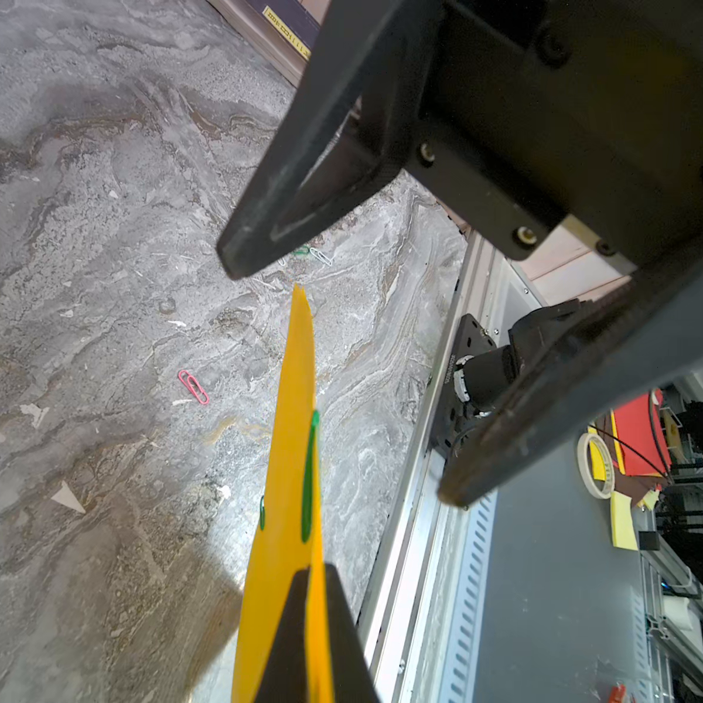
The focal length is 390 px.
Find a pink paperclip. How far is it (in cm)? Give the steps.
Location: (194, 387)
Edges: (180, 371), (208, 403)
Size in the image = sqrt((208 - 180)**2 + (403 - 371)**2) = 43 px
True size ~ 2.9 cm
Distance = focal length * true size / size in the image = 390 * 2.9 / 43 = 26.3 cm
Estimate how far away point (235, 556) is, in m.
0.261
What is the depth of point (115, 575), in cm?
22.0
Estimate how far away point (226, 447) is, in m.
0.279
